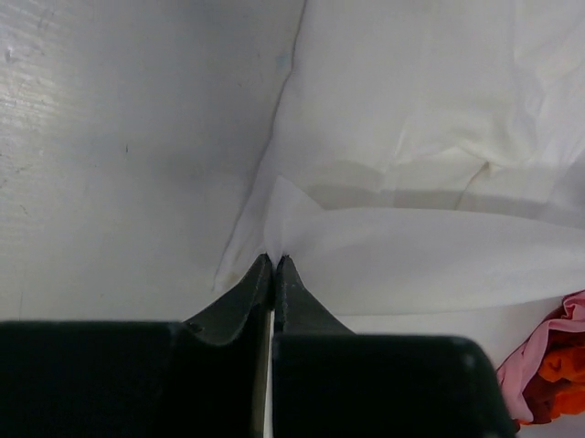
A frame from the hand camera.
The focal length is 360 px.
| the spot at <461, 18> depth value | 182 millimetres |
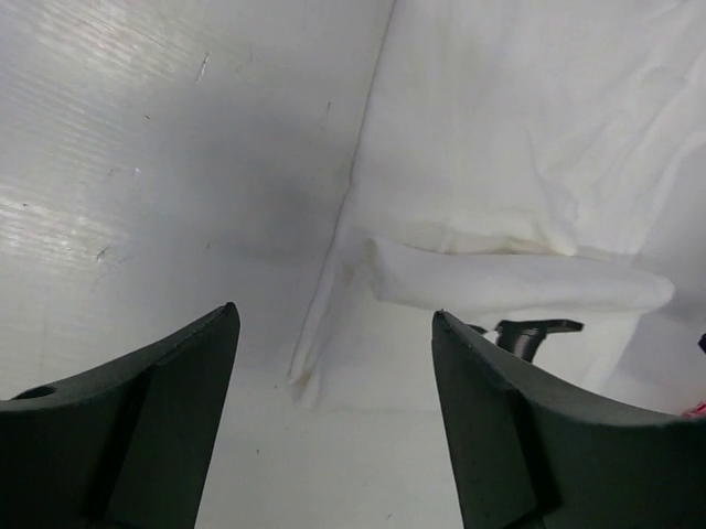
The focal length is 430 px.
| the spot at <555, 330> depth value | 332 millimetres |
